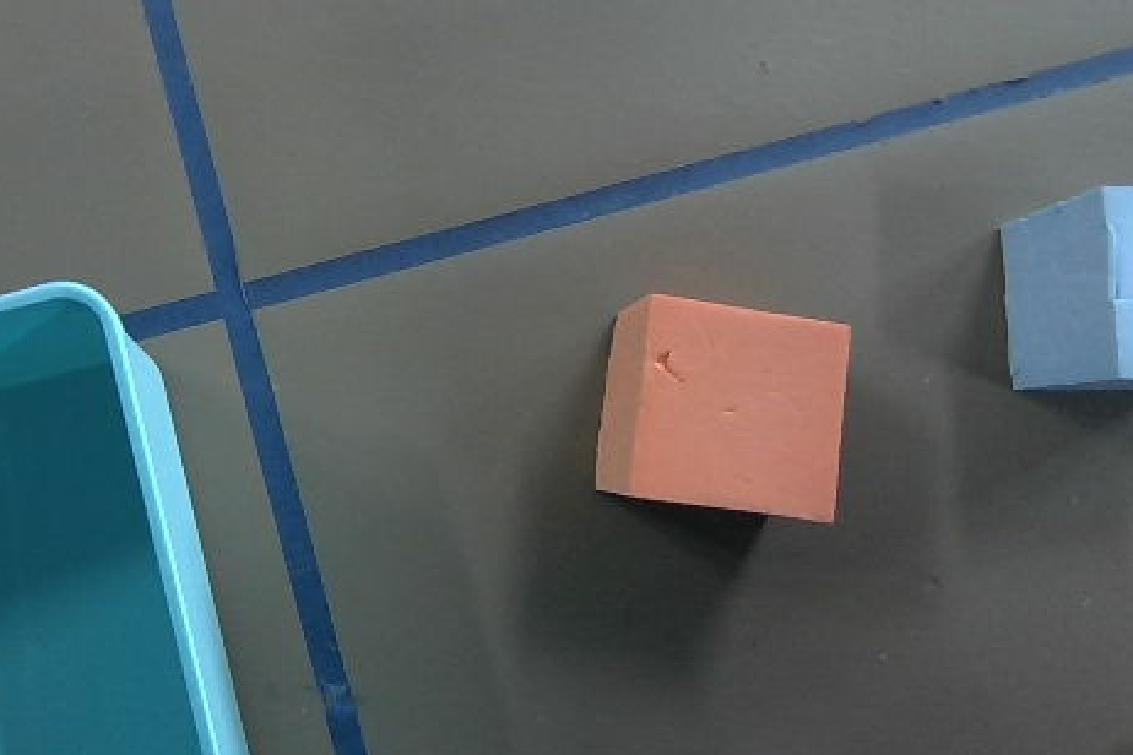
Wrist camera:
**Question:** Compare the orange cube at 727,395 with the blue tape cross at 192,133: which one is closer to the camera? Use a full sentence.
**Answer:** Weighing the orange cube at 727,395 against the blue tape cross at 192,133 for camera distance, the nearer is the orange cube.

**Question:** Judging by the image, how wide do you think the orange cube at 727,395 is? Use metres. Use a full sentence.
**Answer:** Edge to edge, the orange cube at 727,395 spans 0.073 metres.

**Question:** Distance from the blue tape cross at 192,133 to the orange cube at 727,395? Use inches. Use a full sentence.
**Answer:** The 3D distance between the orange cube at 727,395 and the blue tape cross at 192,133 comes to 7.9 inches.

